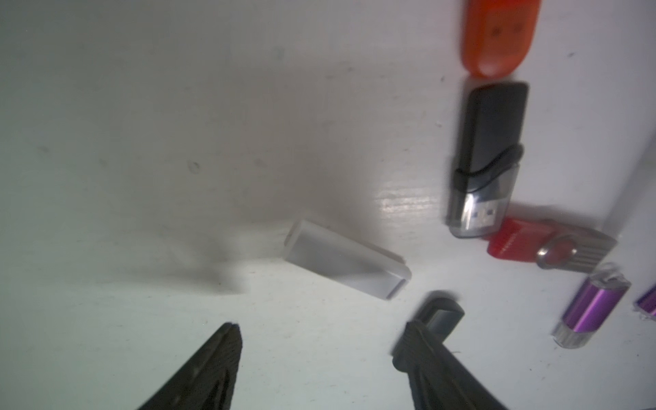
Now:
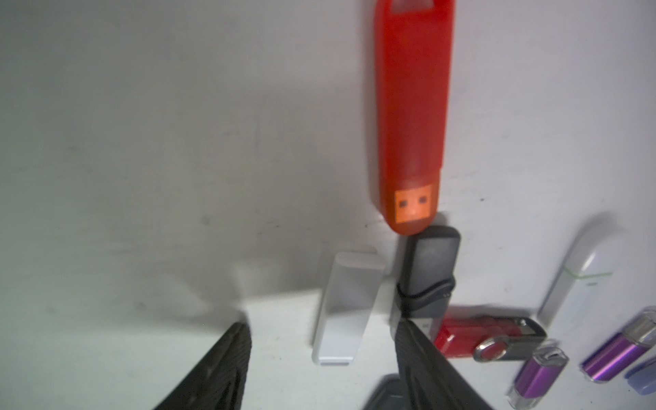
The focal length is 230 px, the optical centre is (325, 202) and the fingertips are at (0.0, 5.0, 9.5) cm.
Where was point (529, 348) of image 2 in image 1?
[594, 257]
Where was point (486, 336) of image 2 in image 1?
[552, 235]
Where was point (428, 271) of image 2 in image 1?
[493, 137]
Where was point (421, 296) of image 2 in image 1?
[483, 171]
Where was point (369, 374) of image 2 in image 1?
[416, 290]
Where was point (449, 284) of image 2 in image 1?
[516, 150]
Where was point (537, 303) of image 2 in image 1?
[605, 213]
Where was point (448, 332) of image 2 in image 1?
[512, 227]
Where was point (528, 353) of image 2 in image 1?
[591, 265]
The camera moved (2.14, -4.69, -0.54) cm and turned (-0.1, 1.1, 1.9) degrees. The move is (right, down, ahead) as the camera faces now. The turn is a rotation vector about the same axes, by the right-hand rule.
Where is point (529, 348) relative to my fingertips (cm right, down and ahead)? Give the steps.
In image 1: (594, 257)
Lens distortion: small
Without the rotation = (594, 257) rotated by (0.1, -1.1, -1.9) degrees = (585, 247)
Parallax in y = 247 − 348 = -101 px
Pixels from centre = 247 − 202 = 45 px
Depth = (focal length × move down − pixels from centre × move ahead) / parallax = (230 × (-4.69) − 45 × (-0.54)) / (-101) = (-1078.7 − (-24.3)) / (-101) = -1054.4 / (-101) = 10.4 cm
Right of the camera ≈ 9.3 cm
Down from the camera ≈ 6.2 cm
Offset = (right, down, depth) − fingertips = (9.3, 6.2, 10.4) − (0.0, 5.0, 9.5) = (9.3, 1.2, 0.9) cm
Is that point where the fingertips would close? no
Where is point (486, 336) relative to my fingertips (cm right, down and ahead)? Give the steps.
In image 1: (552, 235)
Lens distortion: small
Without the rotation = (552, 235) rotated by (0.1, -1.1, -1.9) degrees = (544, 227)
Parallax in y = 227 − 336 = -109 px
Pixels from centre = 227 − 202 = 25 px
Depth = (focal length × move down − pixels from centre × move ahead) / parallax = (230 × (-4.69) − 25 × (-0.54)) / (-109) = (-1078.7 − (-13.5)) / (-109) = -1065.2 / (-109) = 9.8 cm
Right of the camera ≈ 6.9 cm
Down from the camera ≈ 5.4 cm
Offset = (right, down, depth) − fingertips = (6.9, 5.4, 9.8) − (0.0, 5.0, 9.5) = (6.9, 0.4, 0.3) cm
Is that point where the fingertips would close? no
